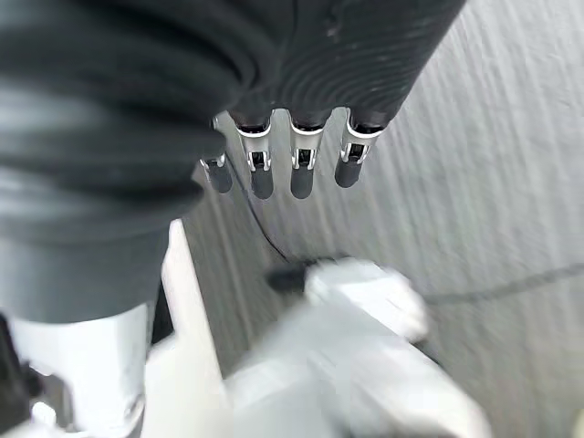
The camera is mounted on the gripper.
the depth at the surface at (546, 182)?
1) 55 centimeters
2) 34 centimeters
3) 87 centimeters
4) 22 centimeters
1
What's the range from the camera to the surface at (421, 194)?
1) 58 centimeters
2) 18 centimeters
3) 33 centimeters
1
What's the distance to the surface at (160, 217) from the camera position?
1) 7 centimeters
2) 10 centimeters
1
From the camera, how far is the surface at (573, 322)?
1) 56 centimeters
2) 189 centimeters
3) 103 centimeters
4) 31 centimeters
1
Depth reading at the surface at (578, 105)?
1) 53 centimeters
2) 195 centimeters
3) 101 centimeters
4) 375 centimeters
1
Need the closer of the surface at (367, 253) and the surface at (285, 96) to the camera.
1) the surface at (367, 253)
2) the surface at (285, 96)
2
